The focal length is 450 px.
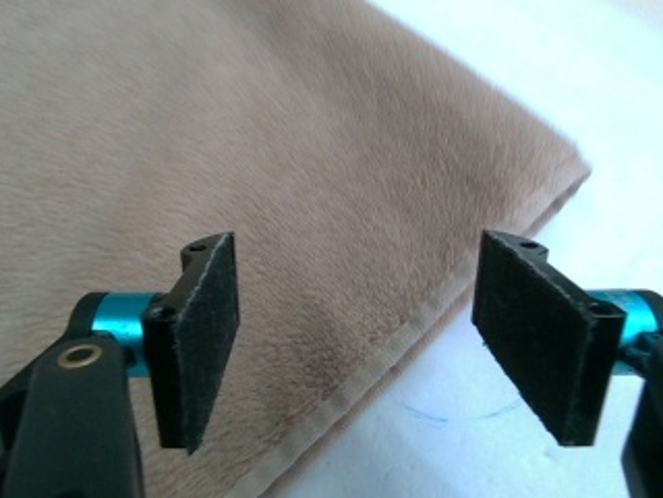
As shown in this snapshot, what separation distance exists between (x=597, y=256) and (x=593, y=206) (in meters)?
0.020

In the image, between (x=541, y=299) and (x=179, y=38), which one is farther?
(x=179, y=38)

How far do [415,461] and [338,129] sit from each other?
0.388 ft

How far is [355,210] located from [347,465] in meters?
0.081

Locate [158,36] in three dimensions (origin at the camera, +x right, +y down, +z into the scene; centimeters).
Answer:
(-8.0, -9.8, 20.4)

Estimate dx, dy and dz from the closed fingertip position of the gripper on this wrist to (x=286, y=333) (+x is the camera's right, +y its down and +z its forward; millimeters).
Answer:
(-17, 19, 22)

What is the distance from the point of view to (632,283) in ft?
0.506

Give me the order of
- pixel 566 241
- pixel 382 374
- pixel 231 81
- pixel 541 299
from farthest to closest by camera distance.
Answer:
pixel 231 81 → pixel 566 241 → pixel 382 374 → pixel 541 299

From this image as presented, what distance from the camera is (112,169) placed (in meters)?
0.172

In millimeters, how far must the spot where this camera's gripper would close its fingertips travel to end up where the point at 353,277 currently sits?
30

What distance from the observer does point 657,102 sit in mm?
189

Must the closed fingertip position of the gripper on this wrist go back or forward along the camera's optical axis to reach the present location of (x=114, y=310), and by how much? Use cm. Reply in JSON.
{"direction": "back", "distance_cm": 3.6}

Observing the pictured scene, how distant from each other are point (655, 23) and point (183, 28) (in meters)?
0.216

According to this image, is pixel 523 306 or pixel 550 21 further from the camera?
pixel 550 21

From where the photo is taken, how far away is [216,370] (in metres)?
0.083

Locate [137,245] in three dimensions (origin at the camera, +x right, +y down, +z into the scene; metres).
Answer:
(-0.069, -0.001, 0.158)

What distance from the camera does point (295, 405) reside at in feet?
0.446

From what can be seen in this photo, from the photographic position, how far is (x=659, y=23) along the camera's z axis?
0.211 meters

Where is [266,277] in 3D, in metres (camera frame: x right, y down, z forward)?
(-0.021, 0.009, 0.145)

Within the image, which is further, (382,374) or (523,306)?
(382,374)

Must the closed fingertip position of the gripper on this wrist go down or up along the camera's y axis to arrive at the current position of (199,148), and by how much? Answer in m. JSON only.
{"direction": "up", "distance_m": 0.046}

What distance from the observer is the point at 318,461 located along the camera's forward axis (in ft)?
0.427

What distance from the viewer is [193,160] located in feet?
0.561

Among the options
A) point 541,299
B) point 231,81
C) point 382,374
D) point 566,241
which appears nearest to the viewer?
point 541,299

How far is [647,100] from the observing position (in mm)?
190

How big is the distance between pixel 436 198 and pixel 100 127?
0.452 ft

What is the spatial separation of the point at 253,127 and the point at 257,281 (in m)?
0.067
